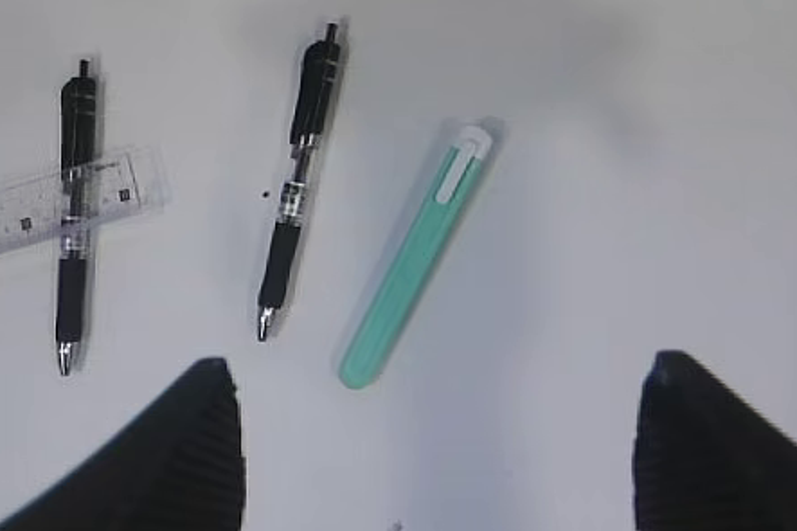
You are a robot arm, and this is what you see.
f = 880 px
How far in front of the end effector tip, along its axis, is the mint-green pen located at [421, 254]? 240 mm
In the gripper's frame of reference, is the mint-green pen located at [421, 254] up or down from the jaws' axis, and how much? Down by 109 mm
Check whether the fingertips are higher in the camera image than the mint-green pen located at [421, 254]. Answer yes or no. No
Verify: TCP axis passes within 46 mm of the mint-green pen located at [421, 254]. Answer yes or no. No
